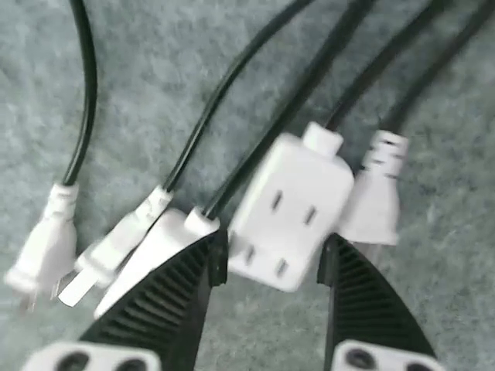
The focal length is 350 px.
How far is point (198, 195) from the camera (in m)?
0.13
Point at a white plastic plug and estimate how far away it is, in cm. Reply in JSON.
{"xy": [299, 188], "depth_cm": 11.2}
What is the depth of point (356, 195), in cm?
12.2
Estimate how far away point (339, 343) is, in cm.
7.9
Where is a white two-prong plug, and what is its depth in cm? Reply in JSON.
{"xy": [47, 256], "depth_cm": 12.5}
